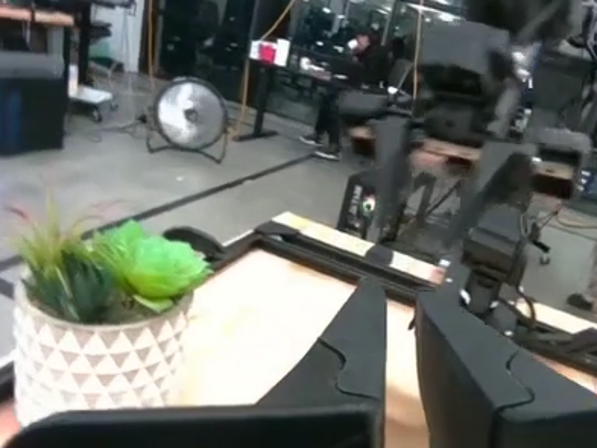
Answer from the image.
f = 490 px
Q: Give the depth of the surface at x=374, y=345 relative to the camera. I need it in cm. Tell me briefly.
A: I'd say 7.5 centimetres.
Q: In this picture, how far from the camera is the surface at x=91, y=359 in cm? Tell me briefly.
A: 37.3 centimetres, roughly.
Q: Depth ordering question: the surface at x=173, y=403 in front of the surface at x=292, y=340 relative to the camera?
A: Yes
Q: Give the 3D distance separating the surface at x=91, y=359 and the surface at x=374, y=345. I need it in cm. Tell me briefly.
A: approx 34.6 centimetres
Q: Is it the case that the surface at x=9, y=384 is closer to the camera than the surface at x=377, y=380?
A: No
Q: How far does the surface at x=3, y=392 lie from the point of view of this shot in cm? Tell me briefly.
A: Maybe 45.4 centimetres.
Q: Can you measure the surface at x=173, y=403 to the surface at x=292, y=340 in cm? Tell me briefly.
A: 19.3 centimetres or so.
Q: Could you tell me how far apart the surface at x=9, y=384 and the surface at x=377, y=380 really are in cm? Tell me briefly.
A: 48.3 centimetres
